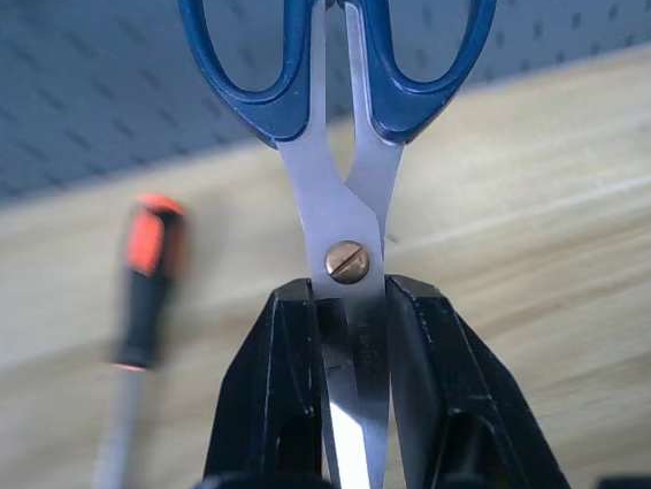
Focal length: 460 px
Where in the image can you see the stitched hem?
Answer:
I don't see any stitched hem in this image.
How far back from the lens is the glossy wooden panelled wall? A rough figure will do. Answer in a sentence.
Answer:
This image doesn't seem to have a glossy wooden panelled wall in it.
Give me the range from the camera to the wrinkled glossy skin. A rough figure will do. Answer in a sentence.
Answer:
There isn't a wrinkled glossy skin in this view.
